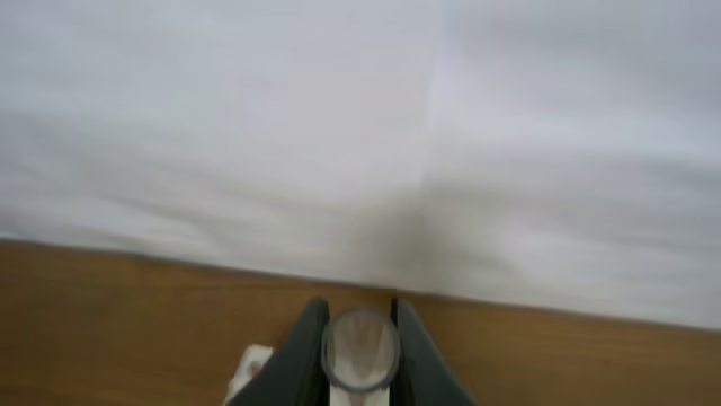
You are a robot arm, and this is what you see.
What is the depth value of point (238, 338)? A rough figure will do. 0.40 metres
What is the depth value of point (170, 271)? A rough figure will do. 0.47 metres
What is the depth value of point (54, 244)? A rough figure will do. 0.51 metres
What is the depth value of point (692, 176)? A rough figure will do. 0.28 metres
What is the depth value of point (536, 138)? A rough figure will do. 0.28 metres
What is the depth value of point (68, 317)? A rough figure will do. 0.43 metres
